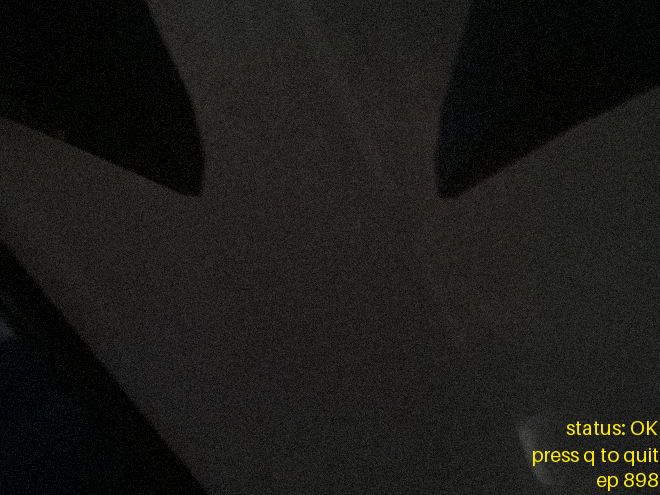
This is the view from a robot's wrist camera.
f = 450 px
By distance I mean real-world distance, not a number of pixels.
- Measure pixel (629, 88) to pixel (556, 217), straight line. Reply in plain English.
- Estimated: 18.1 centimeters.
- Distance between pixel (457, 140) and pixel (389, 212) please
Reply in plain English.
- 15.3 centimeters or so.
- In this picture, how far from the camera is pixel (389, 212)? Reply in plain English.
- 23.8 centimeters.
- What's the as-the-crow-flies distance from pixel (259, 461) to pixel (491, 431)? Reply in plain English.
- Around 18.0 centimeters.
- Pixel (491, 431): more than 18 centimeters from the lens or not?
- yes
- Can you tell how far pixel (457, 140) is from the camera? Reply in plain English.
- It's roughly 8.5 centimeters from the lens.
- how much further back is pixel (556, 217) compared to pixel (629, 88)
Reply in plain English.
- I'd say 16.4 centimeters.
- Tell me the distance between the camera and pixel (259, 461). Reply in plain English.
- About 35.1 centimeters.
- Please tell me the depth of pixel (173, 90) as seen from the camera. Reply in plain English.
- Looks like 9.5 centimeters.
